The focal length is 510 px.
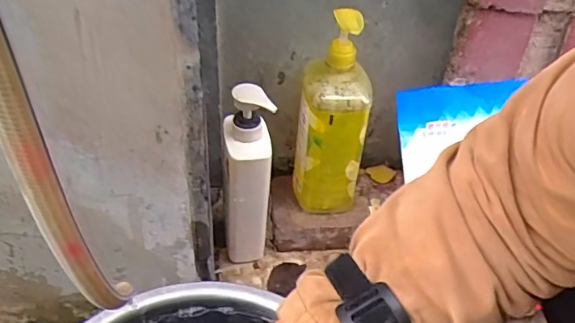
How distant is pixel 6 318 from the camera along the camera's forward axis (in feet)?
2.07

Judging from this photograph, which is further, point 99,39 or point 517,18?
point 517,18

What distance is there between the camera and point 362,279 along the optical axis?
0.31 m

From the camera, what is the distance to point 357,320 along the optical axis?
0.29 meters

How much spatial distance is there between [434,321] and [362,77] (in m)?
0.38

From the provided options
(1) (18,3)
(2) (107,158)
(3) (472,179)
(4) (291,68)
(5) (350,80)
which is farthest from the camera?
(4) (291,68)

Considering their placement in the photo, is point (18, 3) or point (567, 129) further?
point (18, 3)

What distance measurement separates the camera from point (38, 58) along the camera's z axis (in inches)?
16.19

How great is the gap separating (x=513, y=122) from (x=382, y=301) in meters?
0.13

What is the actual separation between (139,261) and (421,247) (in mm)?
386

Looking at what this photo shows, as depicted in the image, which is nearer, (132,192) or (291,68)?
(132,192)

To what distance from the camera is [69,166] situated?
0.49 metres

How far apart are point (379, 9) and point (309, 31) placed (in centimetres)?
9.3

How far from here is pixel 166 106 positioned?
1.488 ft

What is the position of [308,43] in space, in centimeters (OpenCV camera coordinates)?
(2.7, -15.6, 67.5)

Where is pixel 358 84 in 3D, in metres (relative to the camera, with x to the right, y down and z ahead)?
(0.085, -0.093, 0.617)

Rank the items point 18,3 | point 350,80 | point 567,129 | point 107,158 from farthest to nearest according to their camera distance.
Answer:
point 350,80 > point 107,158 > point 18,3 > point 567,129

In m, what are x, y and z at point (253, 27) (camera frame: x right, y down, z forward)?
(-0.042, -0.170, 0.648)

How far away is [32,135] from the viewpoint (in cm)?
23.5

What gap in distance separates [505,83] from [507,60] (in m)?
0.03

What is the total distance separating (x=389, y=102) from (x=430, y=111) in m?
0.10

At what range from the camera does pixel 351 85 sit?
0.61 meters

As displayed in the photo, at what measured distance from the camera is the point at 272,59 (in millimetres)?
683
